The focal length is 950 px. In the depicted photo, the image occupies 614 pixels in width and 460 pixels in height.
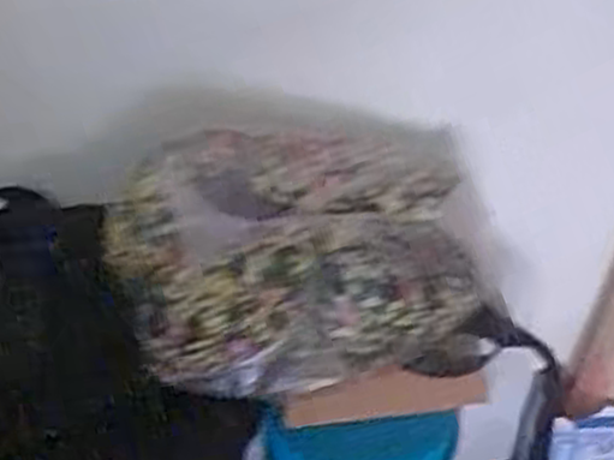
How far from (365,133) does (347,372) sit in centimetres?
25.3

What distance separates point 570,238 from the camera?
4.217ft

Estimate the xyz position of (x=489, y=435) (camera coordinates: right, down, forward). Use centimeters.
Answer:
(31.3, 35.3, 161.8)

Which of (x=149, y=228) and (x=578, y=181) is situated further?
(x=578, y=181)

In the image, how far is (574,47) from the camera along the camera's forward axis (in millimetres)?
966

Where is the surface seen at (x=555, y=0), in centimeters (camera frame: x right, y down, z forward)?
(22.9, -21.1, 88.0)

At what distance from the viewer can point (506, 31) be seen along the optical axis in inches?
35.37

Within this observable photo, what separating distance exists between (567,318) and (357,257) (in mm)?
610

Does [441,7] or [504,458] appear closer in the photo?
[441,7]

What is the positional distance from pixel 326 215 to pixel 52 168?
1.006 ft

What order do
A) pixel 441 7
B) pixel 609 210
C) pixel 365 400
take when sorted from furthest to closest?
pixel 609 210 → pixel 365 400 → pixel 441 7

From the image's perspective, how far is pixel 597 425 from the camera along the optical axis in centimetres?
148.7

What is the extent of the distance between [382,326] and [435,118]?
0.239m

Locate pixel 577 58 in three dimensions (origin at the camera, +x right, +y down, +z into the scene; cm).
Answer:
(27.9, -17.7, 98.6)

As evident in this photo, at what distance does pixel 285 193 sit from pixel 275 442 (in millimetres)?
358

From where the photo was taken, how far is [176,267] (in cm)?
81.5

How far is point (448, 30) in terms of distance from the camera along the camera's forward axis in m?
0.861

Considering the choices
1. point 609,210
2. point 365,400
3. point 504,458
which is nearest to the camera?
point 365,400

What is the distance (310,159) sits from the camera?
3.134ft

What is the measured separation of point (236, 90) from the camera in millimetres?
911

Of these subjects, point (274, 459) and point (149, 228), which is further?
point (274, 459)

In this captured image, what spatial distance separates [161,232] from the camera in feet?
2.771

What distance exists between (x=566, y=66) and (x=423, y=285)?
27.5 cm
